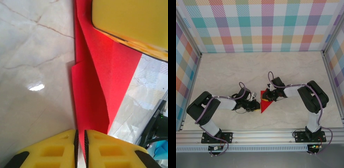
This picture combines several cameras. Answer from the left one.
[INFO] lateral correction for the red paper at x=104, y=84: Right by 0.7 inches.
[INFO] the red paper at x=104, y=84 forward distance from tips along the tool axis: 0.8 inches.
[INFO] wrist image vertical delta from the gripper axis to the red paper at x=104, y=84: Up by 1.1 inches.
